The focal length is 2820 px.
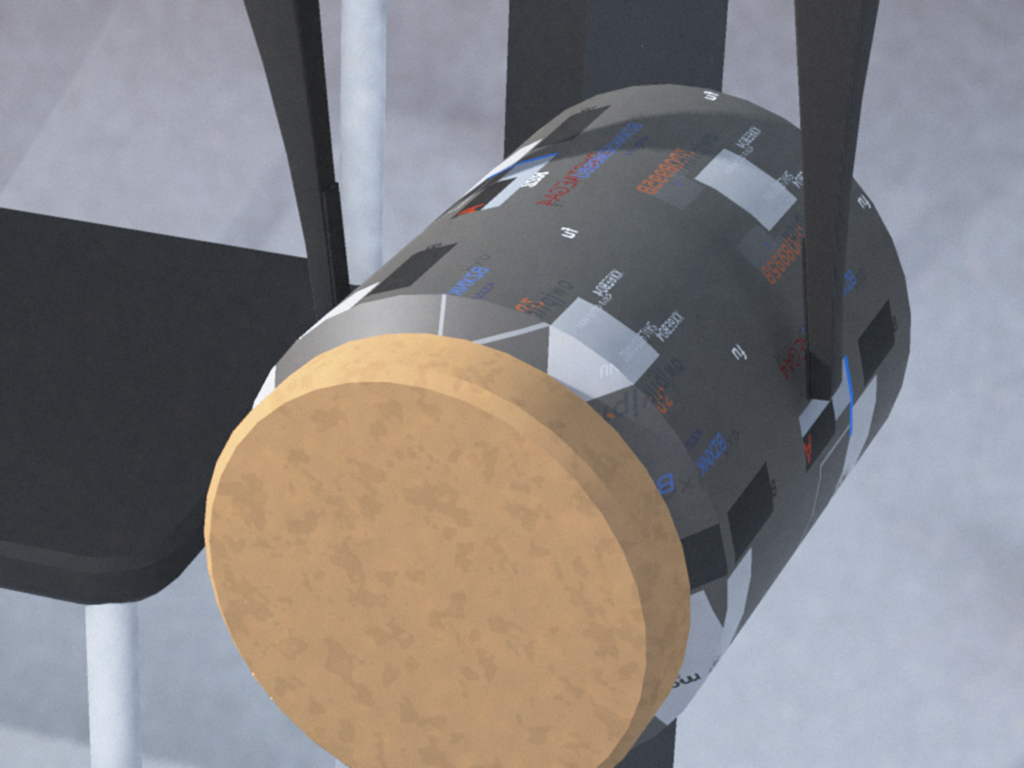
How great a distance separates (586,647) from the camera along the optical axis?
41.8cm

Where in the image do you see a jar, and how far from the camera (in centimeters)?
(552, 445), 40.6 centimeters

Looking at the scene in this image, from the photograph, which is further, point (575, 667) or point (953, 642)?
point (953, 642)

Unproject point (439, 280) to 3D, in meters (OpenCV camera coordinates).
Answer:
(-0.011, -0.016, 0.432)

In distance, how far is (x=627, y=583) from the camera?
0.410m

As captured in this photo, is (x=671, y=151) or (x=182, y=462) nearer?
(x=671, y=151)

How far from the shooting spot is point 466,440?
41.1 cm

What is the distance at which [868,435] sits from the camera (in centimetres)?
49.4

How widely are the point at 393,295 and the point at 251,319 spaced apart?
4.413 ft

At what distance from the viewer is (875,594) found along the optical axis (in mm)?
2399

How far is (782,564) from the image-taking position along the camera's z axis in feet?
1.516

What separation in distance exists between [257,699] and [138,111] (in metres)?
1.294

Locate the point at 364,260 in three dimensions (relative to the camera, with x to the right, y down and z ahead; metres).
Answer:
(-0.095, -0.079, 1.812)

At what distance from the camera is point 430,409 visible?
41.1cm

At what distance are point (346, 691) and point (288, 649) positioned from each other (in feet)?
0.037

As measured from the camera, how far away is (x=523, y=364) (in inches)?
16.39

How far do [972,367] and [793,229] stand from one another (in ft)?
7.767

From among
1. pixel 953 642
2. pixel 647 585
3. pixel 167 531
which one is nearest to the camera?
pixel 647 585
